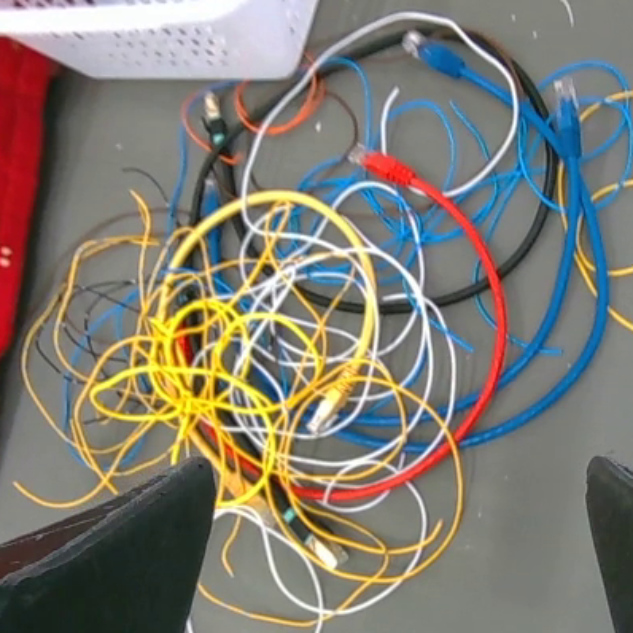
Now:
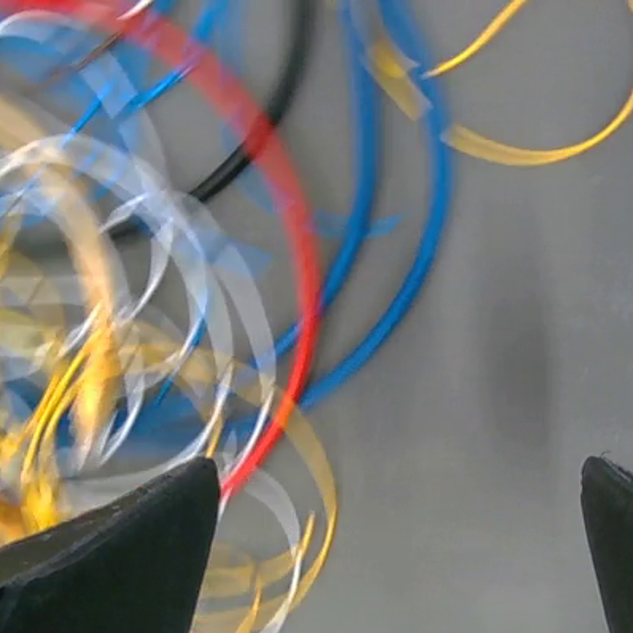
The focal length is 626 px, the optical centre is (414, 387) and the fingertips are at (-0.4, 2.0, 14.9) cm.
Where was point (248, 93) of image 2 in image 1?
[492, 256]
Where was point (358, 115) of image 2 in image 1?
[561, 281]
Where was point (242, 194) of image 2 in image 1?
[467, 309]
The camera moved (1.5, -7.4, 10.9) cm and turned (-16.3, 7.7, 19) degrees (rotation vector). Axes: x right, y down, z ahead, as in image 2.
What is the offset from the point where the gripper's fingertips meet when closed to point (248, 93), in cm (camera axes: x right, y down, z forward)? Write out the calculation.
In image 1: (492, 256)
Lens distortion: small
Without the rotation = (492, 256) rotated by (16.3, -7.7, -19) degrees = (329, 50)
Disparity in x = 329 − 248 = 81 px
Pixels from centre = 329 − 414 = -85 px
Depth = (focal length × move right − pixels from centre × move ahead) ÷ disparity = (626 × 1.5 − (-85) × 10.9) ÷ 81 = (939 − (-926.5)) ÷ 81 = 1865.5 ÷ 81 = 23.0 cm
Right of the camera = (x − centre x) × depth ÷ focal length = (248 − 414) × 23.0 ÷ 626 = -6.1 cm
Down from the camera = (y − centre y) × depth ÷ focal length = (93 − 387) × 23.0 ÷ 626 = -10.8 cm
From the fingertips = (right, down, depth) − fingertips = (-6.1, -10.8, 23.0) − (-0.4, 2.0, 14.9) = (-5.7, -12.8, 8.1) cm
Between the fingers? no
